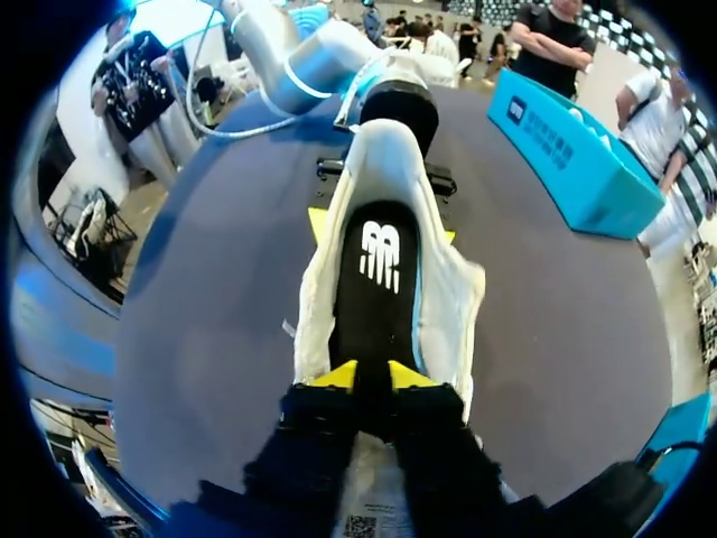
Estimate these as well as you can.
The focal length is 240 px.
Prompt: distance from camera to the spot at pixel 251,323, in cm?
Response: around 18.5 cm

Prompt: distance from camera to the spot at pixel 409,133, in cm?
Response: around 12.3 cm

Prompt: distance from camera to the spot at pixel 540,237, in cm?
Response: around 24.8 cm

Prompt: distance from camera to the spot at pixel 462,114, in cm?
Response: around 41.0 cm

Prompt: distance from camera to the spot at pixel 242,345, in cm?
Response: around 17.5 cm

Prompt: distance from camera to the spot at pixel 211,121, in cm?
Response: around 196.9 cm

